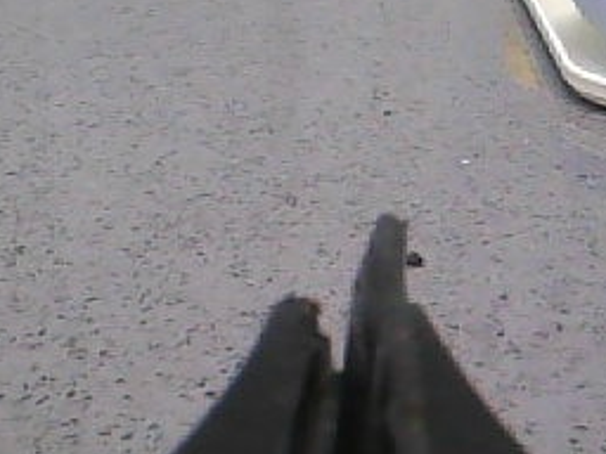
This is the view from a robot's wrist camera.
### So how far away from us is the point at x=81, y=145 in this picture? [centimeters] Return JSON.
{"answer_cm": 42.2}

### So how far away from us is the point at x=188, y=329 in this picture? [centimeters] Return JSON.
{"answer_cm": 30.9}

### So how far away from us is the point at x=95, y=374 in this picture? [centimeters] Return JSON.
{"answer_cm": 29.1}

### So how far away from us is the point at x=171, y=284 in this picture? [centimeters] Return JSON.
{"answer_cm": 33.1}

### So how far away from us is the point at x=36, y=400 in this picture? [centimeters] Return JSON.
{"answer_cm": 28.1}

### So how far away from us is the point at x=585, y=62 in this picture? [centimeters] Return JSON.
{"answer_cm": 50.5}

